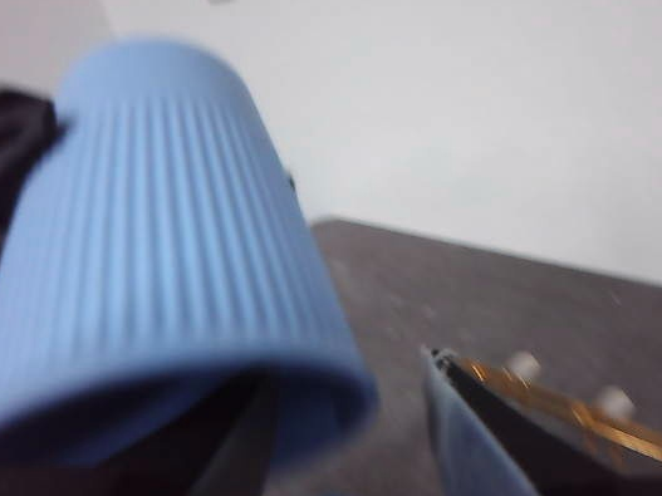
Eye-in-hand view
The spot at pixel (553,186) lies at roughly 830 millimeters from the camera.
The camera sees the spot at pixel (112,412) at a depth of 123 millimeters.
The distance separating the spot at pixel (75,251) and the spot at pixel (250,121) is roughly 71 millimeters.
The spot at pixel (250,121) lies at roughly 161 millimeters from the camera.
